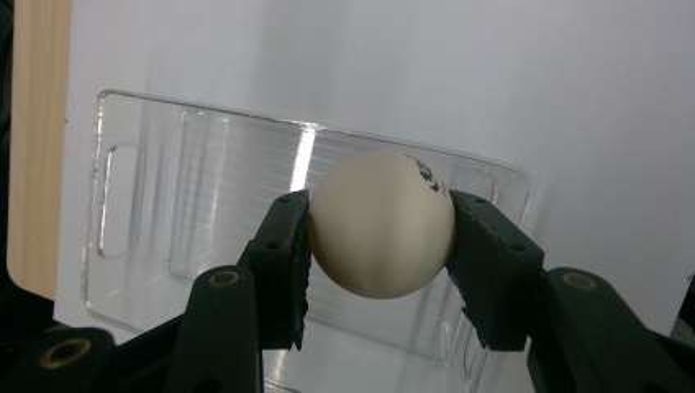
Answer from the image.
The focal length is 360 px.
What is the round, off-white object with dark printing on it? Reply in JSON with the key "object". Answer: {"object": "ball"}
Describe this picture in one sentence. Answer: A black two-fingered gripper holds a white ball above a clear plastic bin on a white surface with a light wooden edge at the left.
please estimate depth for the ball near [381, 223]
Give it in centimeters. Digits only. Answer: 7.4
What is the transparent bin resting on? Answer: The bin is resting on a white surface.
Looking from the camera, how much further away is pixel [674, 121] than pixel [415, 197]? Give it in centimeters. Digits only. Answer: 13.9
Determine whether pixel [443, 280] or pixel [420, 213] is closer to the camera. Answer: pixel [420, 213]
